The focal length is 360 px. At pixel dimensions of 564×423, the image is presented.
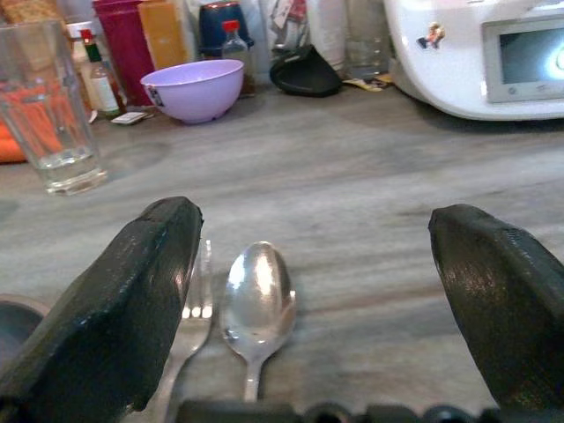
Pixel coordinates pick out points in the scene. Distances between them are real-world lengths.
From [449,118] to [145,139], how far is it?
36.6 centimetres

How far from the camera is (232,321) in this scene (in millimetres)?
172

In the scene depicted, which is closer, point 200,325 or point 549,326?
point 549,326

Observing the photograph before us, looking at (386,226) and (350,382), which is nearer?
(350,382)

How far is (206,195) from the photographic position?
309 millimetres

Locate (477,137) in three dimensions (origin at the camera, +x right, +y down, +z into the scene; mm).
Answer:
(186, -67, 341)

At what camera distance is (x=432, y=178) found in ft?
0.935

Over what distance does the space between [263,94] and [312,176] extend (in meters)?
0.306

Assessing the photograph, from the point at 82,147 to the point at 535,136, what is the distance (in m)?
0.425

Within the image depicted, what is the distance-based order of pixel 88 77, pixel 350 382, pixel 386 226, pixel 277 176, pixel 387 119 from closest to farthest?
pixel 350 382, pixel 386 226, pixel 277 176, pixel 387 119, pixel 88 77

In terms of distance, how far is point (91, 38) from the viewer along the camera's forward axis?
0.519 meters

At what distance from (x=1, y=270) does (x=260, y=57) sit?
1.552 feet

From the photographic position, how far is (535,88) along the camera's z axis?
0.324 metres

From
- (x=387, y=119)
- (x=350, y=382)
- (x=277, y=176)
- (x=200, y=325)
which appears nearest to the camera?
(x=350, y=382)

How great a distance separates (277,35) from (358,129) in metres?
0.259

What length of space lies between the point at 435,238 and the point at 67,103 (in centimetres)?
33.5

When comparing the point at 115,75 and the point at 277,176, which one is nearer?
the point at 277,176

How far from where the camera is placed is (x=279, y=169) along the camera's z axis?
33.4 centimetres

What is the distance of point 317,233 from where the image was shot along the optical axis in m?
0.240

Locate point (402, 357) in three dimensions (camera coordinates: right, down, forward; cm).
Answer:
(5.3, 6.6, 15.7)

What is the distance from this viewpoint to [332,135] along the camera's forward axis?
1.284ft

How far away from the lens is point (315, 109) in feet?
1.558

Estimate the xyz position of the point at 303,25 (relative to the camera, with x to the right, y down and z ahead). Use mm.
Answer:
(31, -273, 534)
